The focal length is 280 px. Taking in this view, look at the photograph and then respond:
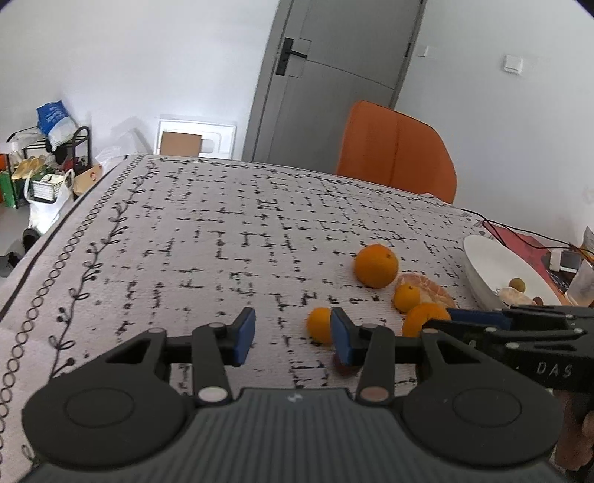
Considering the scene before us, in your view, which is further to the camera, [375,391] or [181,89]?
[181,89]

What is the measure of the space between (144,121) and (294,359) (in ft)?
5.461

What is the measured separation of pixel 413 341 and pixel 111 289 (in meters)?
0.191

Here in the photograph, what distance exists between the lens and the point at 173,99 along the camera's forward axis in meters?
1.298

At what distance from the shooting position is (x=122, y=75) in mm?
1120

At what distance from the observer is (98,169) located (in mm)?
1239

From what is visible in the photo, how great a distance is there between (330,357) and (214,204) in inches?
8.13

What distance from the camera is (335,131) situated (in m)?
1.608

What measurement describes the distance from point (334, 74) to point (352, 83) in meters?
0.130

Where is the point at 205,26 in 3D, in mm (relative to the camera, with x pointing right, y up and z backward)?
(-484, 1205, -1087)

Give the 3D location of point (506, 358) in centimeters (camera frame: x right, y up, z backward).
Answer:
(10.8, -5.6, -10.2)

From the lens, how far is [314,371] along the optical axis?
165 millimetres

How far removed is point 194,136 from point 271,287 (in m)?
1.477

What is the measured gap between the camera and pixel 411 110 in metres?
1.418

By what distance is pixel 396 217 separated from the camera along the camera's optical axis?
0.394 meters

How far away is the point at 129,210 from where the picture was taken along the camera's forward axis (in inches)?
9.94

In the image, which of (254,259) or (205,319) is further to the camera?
(254,259)

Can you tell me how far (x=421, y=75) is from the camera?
4.233 feet

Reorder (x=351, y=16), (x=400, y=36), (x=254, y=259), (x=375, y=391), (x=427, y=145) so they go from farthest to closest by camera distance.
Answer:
(x=400, y=36) → (x=351, y=16) → (x=427, y=145) → (x=254, y=259) → (x=375, y=391)

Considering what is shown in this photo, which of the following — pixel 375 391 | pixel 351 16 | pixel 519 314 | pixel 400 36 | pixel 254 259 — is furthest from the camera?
pixel 400 36

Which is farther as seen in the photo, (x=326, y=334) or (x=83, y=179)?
(x=83, y=179)

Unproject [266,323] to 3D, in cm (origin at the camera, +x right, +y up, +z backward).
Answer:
(-2.0, -5.2, -18.6)

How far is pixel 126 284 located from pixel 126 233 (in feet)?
0.233
